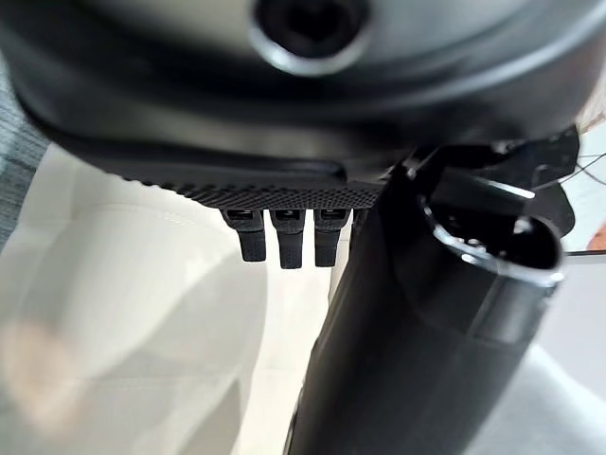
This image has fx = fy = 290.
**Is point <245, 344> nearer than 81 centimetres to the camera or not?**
yes

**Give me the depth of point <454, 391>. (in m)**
Its depth is about 0.081 metres.

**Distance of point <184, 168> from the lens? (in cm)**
About 7.1 centimetres from the camera.

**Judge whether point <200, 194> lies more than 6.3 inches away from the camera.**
no

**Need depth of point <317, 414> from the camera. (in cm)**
Around 9.9 centimetres.

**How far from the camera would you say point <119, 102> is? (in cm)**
Maybe 5.6 centimetres.

